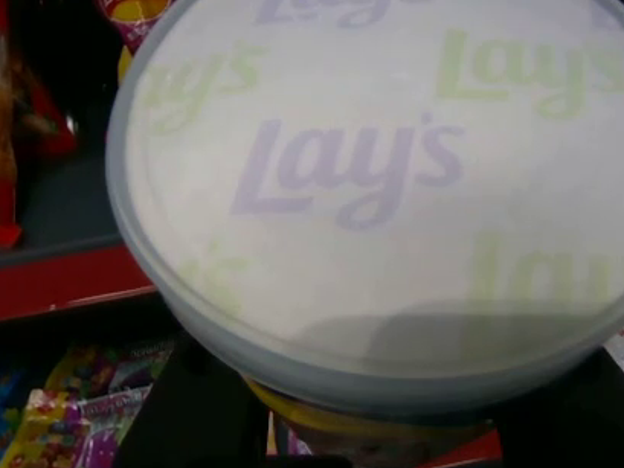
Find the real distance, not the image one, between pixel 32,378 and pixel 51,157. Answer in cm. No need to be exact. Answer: 46 cm.
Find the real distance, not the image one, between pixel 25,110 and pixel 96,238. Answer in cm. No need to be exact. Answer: 22 cm.
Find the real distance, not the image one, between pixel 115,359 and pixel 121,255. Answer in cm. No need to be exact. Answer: 50 cm.
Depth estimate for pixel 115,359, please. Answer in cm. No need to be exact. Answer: 81 cm.
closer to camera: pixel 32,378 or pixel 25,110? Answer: Pixel 25,110.
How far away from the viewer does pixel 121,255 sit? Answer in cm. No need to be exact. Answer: 37 cm.
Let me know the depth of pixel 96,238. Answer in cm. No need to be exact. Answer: 38 cm.
